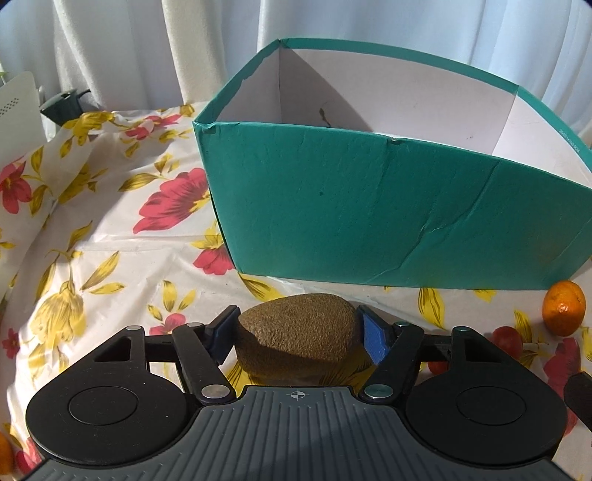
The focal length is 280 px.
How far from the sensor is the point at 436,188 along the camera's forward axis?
107 mm

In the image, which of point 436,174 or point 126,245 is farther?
point 126,245

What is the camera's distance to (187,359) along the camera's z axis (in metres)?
0.072

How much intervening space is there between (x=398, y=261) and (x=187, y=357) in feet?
0.409

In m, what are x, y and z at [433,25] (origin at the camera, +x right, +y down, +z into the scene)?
(0.190, -0.304, 0.258)

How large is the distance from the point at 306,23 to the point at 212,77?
0.474 ft

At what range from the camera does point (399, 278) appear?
16.9 cm

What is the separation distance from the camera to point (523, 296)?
16.6cm

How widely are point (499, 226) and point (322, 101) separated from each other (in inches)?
9.26

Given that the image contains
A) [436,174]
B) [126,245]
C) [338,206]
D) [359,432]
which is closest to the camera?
[359,432]

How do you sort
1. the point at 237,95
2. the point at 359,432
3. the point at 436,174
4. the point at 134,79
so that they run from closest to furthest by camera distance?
the point at 359,432, the point at 436,174, the point at 237,95, the point at 134,79

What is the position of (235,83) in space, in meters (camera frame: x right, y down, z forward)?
(-0.036, -0.094, 0.139)

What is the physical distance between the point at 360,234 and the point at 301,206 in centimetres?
3.4

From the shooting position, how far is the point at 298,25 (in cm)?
26.5

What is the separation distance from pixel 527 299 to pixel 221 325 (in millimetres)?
227

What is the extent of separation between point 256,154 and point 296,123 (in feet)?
0.746

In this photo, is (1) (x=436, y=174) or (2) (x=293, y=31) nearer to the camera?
(1) (x=436, y=174)

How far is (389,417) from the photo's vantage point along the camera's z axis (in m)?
0.051

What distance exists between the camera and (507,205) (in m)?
0.106

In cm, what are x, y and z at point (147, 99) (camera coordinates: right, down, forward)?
(-24.4, -23.7, 35.9)

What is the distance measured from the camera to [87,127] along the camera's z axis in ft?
0.716

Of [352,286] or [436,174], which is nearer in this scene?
[436,174]

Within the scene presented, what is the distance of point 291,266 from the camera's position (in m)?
0.170
